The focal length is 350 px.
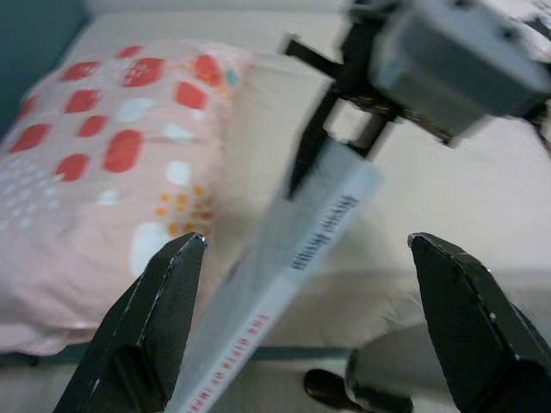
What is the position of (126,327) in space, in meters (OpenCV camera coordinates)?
(-0.030, 0.024, 0.068)

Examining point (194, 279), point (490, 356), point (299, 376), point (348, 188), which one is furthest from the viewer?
point (299, 376)

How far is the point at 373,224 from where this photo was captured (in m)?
0.54

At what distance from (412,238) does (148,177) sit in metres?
0.41

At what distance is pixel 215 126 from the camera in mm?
573

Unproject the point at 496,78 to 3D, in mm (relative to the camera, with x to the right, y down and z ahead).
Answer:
(69, -39, 110)

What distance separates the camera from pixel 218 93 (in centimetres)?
61.9

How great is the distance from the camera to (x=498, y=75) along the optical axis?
109 mm

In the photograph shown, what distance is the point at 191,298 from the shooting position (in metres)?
0.10

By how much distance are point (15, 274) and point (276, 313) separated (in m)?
0.35

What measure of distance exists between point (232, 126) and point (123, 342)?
65.0 centimetres

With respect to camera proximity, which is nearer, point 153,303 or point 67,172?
point 153,303

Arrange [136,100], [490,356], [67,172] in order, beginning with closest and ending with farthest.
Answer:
1. [490,356]
2. [67,172]
3. [136,100]

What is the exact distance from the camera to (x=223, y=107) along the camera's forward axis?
622mm

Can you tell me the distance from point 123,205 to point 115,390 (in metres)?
0.40

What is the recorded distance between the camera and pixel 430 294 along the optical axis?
0.10 m

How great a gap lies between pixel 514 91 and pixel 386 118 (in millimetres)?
91

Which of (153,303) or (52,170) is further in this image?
(52,170)

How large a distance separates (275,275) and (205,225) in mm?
298

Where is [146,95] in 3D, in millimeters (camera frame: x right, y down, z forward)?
(-206, -167, 546)

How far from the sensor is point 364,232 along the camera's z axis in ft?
1.73

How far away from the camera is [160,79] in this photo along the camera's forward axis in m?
0.58

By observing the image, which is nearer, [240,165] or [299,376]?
[240,165]
